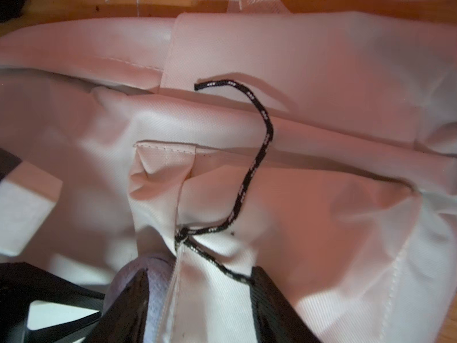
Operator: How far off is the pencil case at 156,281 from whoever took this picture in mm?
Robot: 113 mm
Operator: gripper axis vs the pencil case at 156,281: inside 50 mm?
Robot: yes
